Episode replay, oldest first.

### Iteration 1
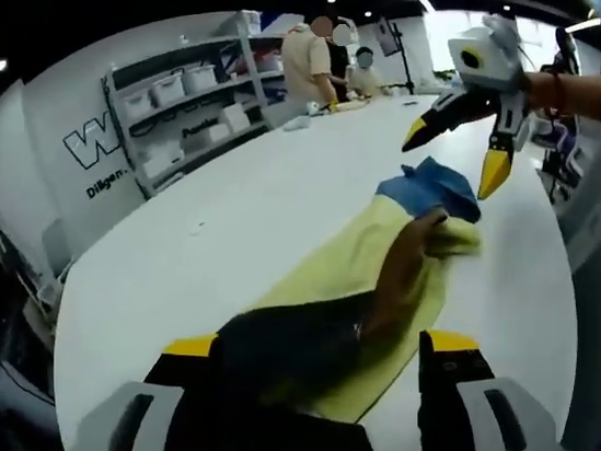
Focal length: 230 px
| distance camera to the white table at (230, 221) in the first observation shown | 16.2 in |

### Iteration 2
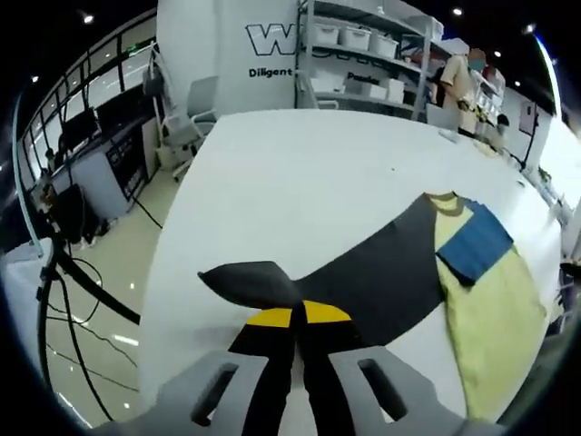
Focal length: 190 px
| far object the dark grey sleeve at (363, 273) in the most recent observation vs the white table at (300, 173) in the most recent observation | the white table |
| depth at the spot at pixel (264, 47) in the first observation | 101.3 in |
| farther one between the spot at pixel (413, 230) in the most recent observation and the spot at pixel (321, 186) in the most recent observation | the spot at pixel (321, 186) in the most recent observation |
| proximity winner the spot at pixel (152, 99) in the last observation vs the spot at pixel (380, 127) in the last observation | the spot at pixel (380, 127) in the last observation |
